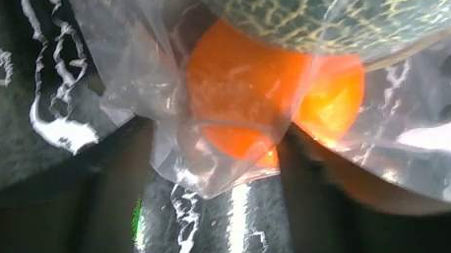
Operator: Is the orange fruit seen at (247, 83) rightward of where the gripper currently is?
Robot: Yes.
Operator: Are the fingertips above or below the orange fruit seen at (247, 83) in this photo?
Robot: Below.
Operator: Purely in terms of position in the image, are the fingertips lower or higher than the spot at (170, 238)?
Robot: Higher.
